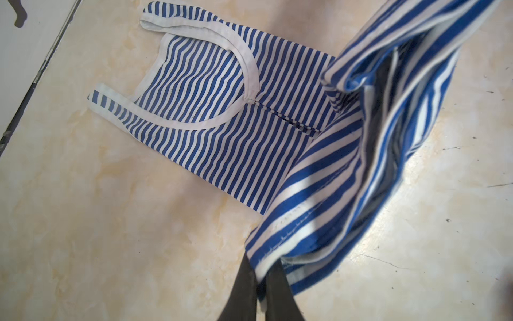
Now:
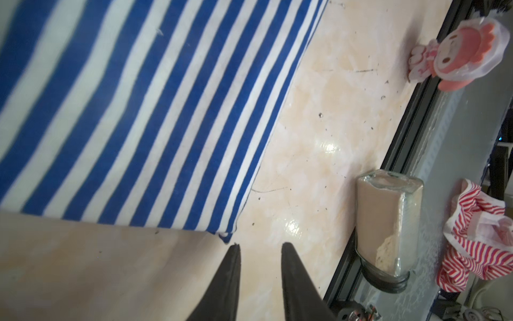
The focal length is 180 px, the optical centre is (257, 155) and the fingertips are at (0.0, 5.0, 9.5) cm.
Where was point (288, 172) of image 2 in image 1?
[420, 258]
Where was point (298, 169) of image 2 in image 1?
[430, 258]
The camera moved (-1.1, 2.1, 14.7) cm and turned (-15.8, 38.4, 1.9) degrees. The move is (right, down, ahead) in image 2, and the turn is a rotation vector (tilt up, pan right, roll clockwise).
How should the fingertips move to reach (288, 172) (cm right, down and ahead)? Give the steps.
Match in image 1: (420, 258)
Lens distortion: small
Corrected for the turn = (420, 258) rotated by (15.8, -38.4, -1.9) degrees = (264, 180)
Disparity in x = 264 - 288 = -24 px
Pixels from centre = 264 - 257 = 7 px
Depth = (focal length · move right - pixels from centre · move ahead) / disparity = (180 · (-1.1) - 7 · 14.7) / (-24) = (-198 - 102.9) / (-24) = -300.9 / (-24) = 12.5 cm
Right of the camera = (x - centre x) · depth / focal length = (288 - 257) · 12.5 / 180 = 2.2 cm
Down from the camera = (y - centre y) · depth / focal length = (172 - 155) · 12.5 / 180 = 1.2 cm
Offset = (right, down, depth) - fingertips = (2.2, 1.2, 12.5) - (0.0, 5.0, 9.5) = (2.2, -3.8, 3.0) cm
Would closing now pinch that exact spot? no
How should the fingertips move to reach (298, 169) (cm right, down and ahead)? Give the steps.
Match in image 1: (430, 258)
Lens distortion: small
Corrected for the turn = (430, 258) rotated by (15.8, -38.4, -1.9) degrees = (270, 179)
Disparity in x = 270 - 298 = -28 px
Pixels from centre = 270 - 257 = 13 px
Depth = (focal length · move right - pixels from centre · move ahead) / disparity = (180 · (-1.1) - 13 · 14.7) / (-28) = (-198 - 191.1) / (-28) = -389.1 / (-28) = 13.9 cm
Right of the camera = (x - centre x) · depth / focal length = (298 - 257) · 13.9 / 180 = 3.2 cm
Down from the camera = (y - centre y) · depth / focal length = (169 - 155) · 13.9 / 180 = 1.1 cm
Offset = (right, down, depth) - fingertips = (3.2, 1.1, 13.9) - (0.0, 5.0, 9.5) = (3.2, -3.9, 4.4) cm
Would closing now pinch that exact spot? no
